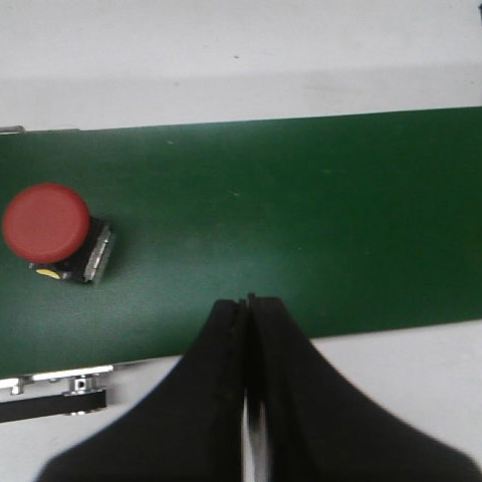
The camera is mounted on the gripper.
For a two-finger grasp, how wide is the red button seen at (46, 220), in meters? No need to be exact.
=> Approximately 0.04 meters.
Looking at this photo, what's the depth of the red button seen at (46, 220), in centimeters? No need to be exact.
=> Looks like 25 centimeters.
